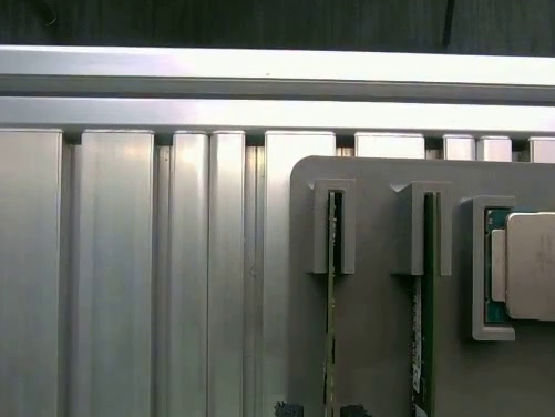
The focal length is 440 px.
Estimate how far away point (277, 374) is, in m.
0.186
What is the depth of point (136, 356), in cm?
18.7
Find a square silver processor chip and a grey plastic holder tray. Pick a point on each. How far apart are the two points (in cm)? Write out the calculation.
Square silver processor chip: at (551, 245), depth ≈ 17.3 cm
Grey plastic holder tray: at (551, 405), depth ≈ 18.4 cm
Gap in the image plane ≈ 6.8 cm
Depth gap = 18.4 − 17.3 = 1.1 cm
Distance = √(gap in the image plane² + depth gap²) = √(6.8² + 1.1²) = 6.9 cm
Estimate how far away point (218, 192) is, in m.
0.190
